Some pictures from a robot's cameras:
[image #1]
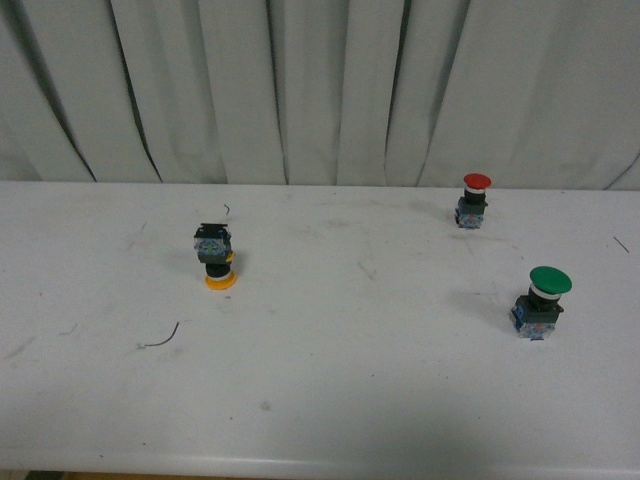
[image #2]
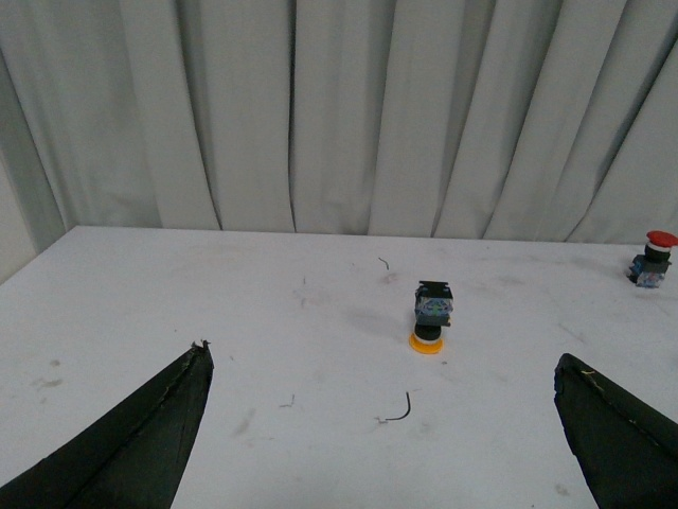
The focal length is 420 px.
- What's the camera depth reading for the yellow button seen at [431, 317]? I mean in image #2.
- 44.5 cm
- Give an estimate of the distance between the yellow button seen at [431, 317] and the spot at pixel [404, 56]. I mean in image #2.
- 32.5 cm
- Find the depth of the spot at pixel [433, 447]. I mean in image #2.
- 37.0 cm
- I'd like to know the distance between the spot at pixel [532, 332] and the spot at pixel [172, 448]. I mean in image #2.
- 50.6 cm
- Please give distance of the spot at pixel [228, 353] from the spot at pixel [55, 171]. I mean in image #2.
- 43.0 cm
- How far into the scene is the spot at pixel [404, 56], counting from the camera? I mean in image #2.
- 52.4 cm
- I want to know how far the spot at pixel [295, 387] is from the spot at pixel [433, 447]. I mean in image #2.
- 14.2 cm
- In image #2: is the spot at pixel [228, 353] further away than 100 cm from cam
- No
